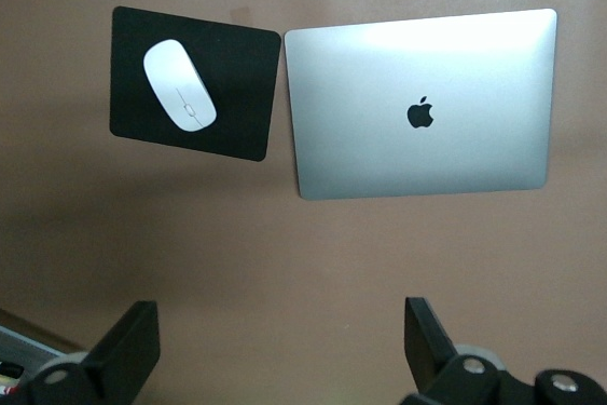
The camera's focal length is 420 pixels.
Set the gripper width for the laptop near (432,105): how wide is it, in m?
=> About 0.210 m.
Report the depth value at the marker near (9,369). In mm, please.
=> About 601 mm.
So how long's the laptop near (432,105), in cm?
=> About 30.4 cm.
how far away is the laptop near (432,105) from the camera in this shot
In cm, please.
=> About 49.3 cm.
